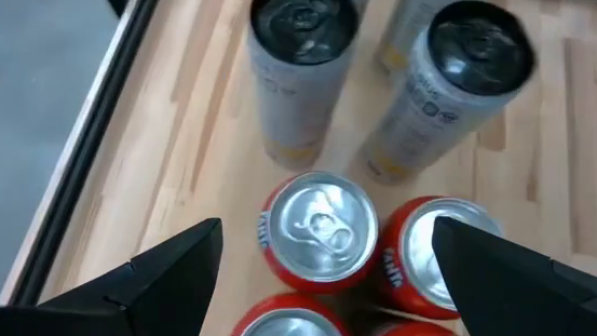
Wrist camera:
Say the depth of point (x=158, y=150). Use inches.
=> Point (x=158, y=150) has a depth from the camera of 18.2 in.
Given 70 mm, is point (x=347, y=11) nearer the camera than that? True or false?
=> false
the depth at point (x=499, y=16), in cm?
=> The distance from the camera to point (x=499, y=16) is 17.5 cm.
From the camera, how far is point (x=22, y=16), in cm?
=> The distance from the camera to point (x=22, y=16) is 153.4 cm.
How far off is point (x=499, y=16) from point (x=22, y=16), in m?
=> The 3D distance between point (x=22, y=16) and point (x=499, y=16) comes to 1.982 m.
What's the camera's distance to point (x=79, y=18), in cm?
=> From the lens, point (x=79, y=18) is about 154.2 cm away.
